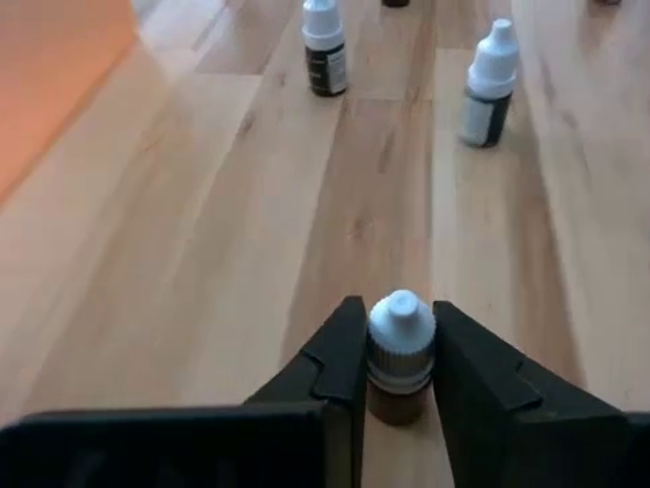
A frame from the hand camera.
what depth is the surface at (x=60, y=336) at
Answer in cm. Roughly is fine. The camera is 14 cm from the surface at (x=60, y=336).
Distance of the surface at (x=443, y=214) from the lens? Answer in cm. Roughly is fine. 16 cm.
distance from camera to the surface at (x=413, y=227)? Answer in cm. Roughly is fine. Around 16 cm.
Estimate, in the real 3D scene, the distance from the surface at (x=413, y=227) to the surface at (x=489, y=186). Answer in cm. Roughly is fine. Approximately 4 cm.
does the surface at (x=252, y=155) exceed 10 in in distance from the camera nope
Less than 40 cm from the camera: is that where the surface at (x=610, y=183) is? yep
